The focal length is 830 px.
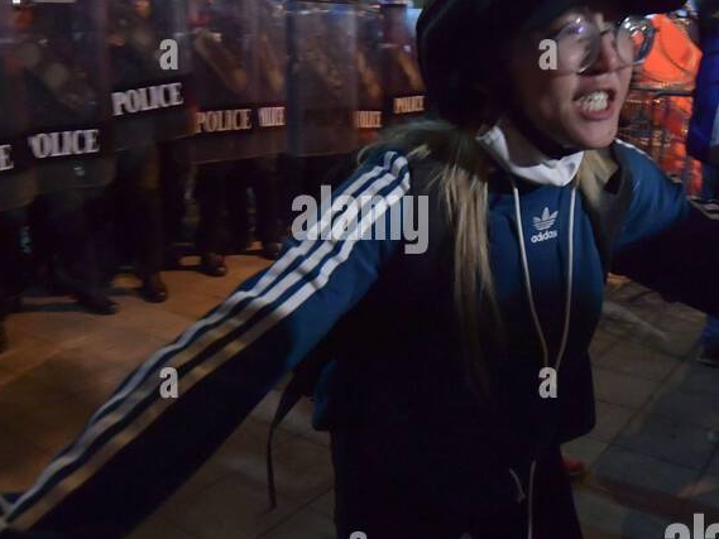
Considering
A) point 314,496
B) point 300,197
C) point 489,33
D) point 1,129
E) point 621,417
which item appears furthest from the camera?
point 300,197

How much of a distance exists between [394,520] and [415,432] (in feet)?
0.67

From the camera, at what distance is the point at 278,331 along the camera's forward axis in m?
1.40

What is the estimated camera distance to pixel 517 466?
1792mm

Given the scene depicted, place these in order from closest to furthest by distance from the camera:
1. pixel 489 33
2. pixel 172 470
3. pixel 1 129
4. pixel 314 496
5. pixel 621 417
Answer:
pixel 172 470 → pixel 489 33 → pixel 314 496 → pixel 621 417 → pixel 1 129

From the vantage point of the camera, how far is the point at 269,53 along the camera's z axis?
23.6ft

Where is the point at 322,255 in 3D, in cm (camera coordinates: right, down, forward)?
(-7, -2, 149)

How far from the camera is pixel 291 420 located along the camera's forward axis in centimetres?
459

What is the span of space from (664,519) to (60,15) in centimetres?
499

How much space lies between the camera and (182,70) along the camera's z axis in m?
6.56

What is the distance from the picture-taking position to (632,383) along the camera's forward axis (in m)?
5.01

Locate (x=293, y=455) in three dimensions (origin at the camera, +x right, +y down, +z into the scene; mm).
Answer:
(-333, 943, 4173)

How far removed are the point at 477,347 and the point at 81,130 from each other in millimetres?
4941

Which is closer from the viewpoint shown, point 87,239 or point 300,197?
point 87,239

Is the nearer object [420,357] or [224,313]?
[224,313]

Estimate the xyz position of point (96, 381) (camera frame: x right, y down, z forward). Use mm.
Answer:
(-1577, 677, 4946)

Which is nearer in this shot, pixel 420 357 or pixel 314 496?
pixel 420 357

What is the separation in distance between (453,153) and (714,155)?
4260 millimetres

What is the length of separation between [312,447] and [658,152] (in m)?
5.81

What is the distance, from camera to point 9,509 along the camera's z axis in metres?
1.22

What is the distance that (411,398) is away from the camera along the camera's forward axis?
5.54 ft

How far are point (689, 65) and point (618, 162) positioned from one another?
8713 millimetres

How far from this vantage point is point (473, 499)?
67.5 inches
